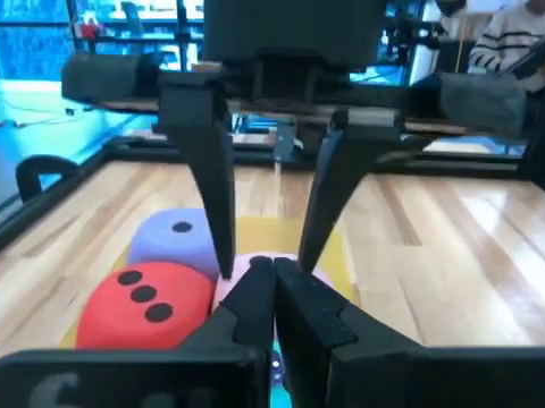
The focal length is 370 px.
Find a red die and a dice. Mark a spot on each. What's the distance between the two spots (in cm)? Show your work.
Red die: at (148, 305), depth ≈ 23.1 cm
Dice: at (170, 239), depth ≈ 29.9 cm
Gap across the image ≈ 3.6 cm
Depth gap = 29.9 - 23.1 = 6.8 cm
Straight-line distance = sqrt(gap across the image^2 + depth gap^2) = sqrt(3.6^2 + 6.8^2) = 7.7 cm
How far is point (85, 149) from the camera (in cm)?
319.5
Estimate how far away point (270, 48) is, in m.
0.101
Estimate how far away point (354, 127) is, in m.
0.149
